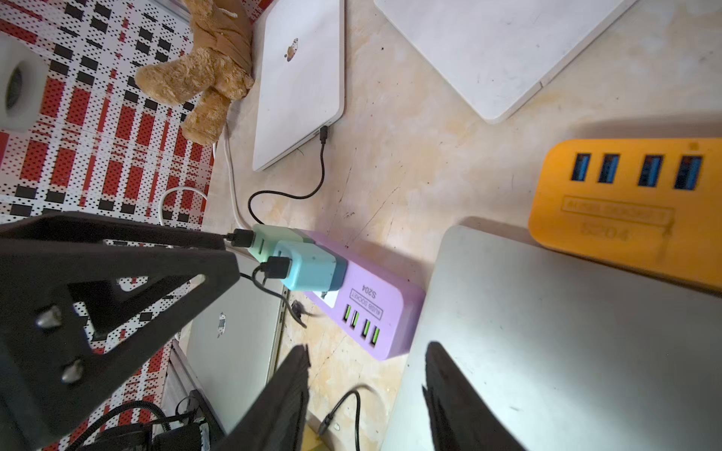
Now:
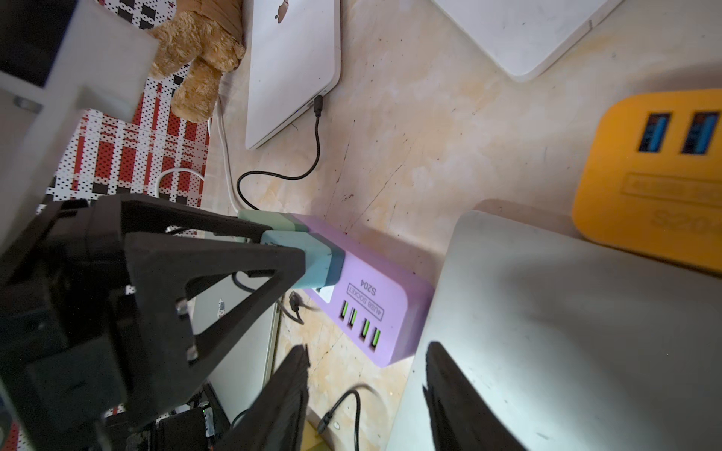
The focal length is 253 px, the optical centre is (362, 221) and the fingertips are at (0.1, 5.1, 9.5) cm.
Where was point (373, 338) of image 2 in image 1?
[373, 336]
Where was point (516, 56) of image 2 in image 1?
[488, 104]
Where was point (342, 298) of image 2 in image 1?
[345, 303]
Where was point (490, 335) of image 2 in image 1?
[471, 328]
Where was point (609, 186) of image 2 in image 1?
[553, 205]
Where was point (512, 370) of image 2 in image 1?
[490, 356]
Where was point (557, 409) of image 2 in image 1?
[525, 384]
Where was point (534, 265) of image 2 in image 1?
[504, 269]
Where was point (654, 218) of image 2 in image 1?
[582, 228]
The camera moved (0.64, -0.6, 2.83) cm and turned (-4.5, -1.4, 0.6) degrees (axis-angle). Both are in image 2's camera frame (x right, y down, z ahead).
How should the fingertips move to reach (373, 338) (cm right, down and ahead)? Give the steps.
Match in image 1: (373, 336)
Lens distortion: small
Without the rotation = (373, 336) rotated by (4.5, 1.4, -0.6) degrees = (380, 313)
Shift in y = 313 - 338 = -25 px
Pixels from centre = 313 - 221 = 92 px
Depth = (focal length * move down - pixels from centre * move ahead) / shift = (253 * (-0.6) - 92 * 2.83) / (-25) = (-151.8 - 260.36) / (-25) = -412.16 / (-25) = 16.5 cm
Right of the camera ≈ 0.7 cm
Down from the camera ≈ 7.1 cm
From the fingertips = (right, down, depth) - fingertips = (0.7, 7.1, 16.5) - (0.1, 5.1, 9.5) = (0.6, 2.0, 7.0) cm
Between the fingers? no
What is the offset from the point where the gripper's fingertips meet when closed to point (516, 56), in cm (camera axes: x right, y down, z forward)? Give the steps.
Match in image 1: (488, 104)
Lens distortion: small
Without the rotation = (488, 104) rotated by (4.5, 1.4, -0.6) degrees = (500, 76)
Shift in y = 76 - 56 = 20 px
Pixels from centre = 76 - 221 = -145 px
Depth = (focal length * move down - pixels from centre * move ahead) / shift = (253 * (-0.6) - (-145) * 2.83) / 20 = (-151.8 - (-410.35)) / 20 = 258.55 / 20 = 12.9 cm
Right of the camera ≈ 7.9 cm
Down from the camera ≈ -7.9 cm
From the fingertips = (right, down, depth) - fingertips = (7.9, -7.9, 12.9) - (0.1, 5.1, 9.5) = (7.8, -13.0, 3.4) cm
Between the fingers? no
